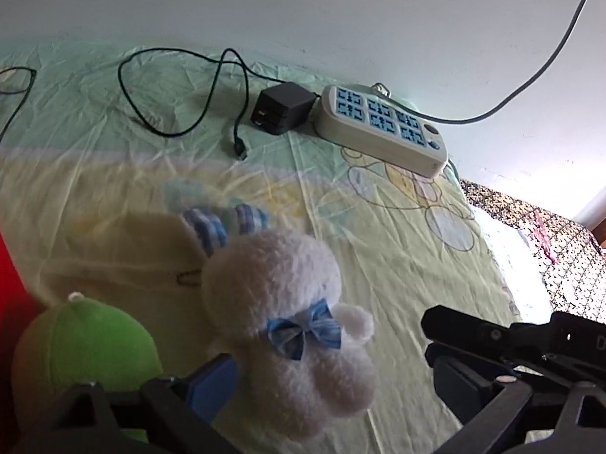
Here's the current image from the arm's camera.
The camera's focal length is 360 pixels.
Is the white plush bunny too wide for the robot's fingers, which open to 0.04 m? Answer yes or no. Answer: yes
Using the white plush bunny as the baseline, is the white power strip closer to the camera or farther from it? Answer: farther
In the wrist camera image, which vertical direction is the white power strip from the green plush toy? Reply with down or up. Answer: up
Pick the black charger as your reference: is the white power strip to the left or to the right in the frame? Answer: right
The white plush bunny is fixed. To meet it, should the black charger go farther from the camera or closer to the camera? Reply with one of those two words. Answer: closer
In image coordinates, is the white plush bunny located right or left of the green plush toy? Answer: right
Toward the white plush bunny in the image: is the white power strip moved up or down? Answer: down
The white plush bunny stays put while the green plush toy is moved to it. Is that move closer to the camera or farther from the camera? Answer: farther
